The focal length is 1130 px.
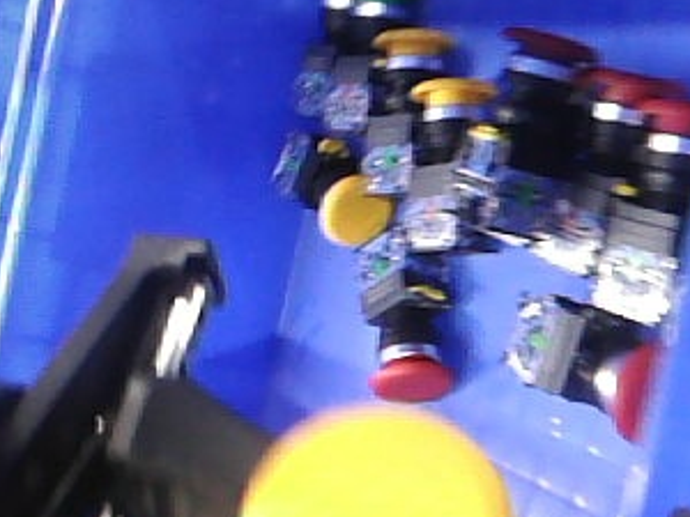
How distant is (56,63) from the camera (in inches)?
22.28

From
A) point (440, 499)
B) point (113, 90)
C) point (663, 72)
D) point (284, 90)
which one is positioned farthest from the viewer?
point (284, 90)

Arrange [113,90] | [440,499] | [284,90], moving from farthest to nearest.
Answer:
[284,90]
[113,90]
[440,499]

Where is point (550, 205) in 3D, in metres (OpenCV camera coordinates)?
(0.078, -0.020, 0.433)

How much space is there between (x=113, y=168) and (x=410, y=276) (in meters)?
0.175

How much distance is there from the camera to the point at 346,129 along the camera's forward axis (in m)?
0.571

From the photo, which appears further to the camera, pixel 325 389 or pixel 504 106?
pixel 325 389

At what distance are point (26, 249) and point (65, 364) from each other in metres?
0.364

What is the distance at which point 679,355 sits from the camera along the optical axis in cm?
21.5

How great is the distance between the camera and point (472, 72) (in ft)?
1.715

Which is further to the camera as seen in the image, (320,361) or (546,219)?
(320,361)

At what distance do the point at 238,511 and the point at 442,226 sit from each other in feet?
0.980

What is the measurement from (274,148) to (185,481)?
430mm

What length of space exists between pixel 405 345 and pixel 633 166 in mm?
146

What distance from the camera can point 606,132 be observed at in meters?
0.417

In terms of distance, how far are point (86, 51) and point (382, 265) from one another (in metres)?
0.188

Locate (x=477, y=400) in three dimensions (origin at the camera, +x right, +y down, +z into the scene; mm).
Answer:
(58, 63, 495)

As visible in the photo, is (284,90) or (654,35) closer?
(654,35)

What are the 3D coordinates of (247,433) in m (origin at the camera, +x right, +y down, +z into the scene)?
(-0.020, 0.035, 0.225)

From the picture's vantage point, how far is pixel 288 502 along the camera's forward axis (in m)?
0.166

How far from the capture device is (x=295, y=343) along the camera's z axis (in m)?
0.623

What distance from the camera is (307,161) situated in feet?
1.930

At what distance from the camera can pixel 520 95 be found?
433 mm
